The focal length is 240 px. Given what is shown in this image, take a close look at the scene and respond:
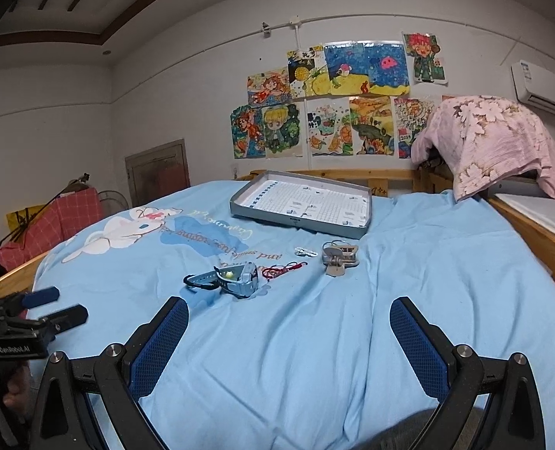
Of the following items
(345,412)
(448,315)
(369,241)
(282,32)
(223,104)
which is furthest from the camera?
(223,104)

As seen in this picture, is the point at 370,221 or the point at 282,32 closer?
the point at 370,221

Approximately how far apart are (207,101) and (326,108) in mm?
906

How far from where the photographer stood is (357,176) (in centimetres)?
135.7

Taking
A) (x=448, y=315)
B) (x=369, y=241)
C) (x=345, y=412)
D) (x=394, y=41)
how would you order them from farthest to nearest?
(x=394, y=41) > (x=369, y=241) > (x=448, y=315) > (x=345, y=412)

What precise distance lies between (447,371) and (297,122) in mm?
1547

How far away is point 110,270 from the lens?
35.9cm

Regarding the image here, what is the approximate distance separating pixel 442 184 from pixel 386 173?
1.307 ft

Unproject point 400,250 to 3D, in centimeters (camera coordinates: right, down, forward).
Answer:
(21.4, 4.3, 37.9)

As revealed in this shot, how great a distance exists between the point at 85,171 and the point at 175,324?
8.958 feet

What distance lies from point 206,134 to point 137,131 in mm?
927

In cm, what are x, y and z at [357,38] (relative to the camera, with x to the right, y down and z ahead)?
(48.2, -117.4, 109.6)

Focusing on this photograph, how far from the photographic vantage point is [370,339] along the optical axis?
0.758ft

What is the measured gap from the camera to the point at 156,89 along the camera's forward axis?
1745mm

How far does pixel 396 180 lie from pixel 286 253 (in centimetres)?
112.2

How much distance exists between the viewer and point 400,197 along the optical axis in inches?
25.25

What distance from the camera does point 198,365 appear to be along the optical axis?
0.667ft

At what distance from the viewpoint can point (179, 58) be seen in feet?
5.151

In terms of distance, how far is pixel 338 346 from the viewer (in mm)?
221

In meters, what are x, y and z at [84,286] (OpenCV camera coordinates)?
(-0.338, 0.103, 0.308)

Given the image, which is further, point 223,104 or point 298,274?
point 223,104

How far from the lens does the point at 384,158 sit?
1303 millimetres

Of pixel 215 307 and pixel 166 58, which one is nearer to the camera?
pixel 215 307
